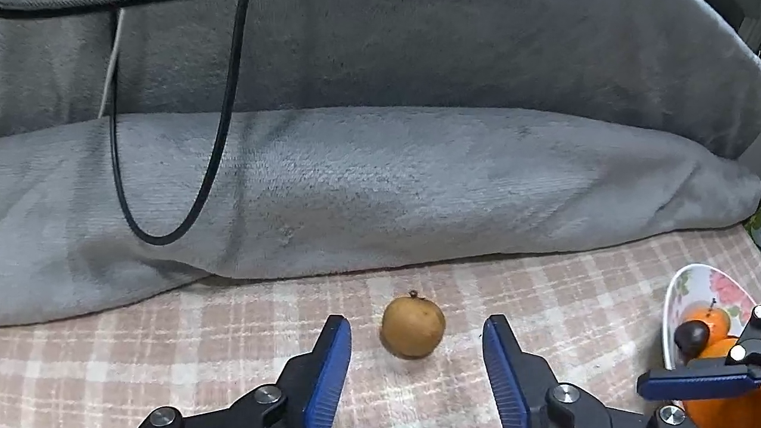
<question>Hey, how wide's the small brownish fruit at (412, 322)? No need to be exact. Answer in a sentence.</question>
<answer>The small brownish fruit at (412, 322) has a width of 0.03 m.</answer>
